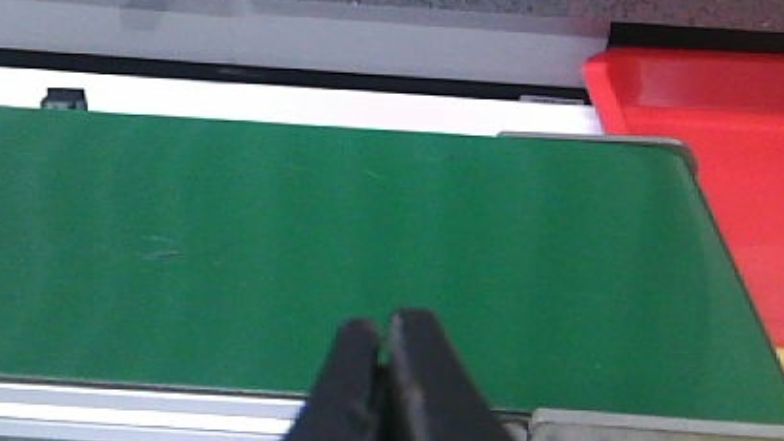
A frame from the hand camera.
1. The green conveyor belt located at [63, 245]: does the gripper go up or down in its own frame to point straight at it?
Down.
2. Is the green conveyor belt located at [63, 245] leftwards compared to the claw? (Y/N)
Y
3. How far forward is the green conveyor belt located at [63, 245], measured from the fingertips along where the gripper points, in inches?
6.9 in.
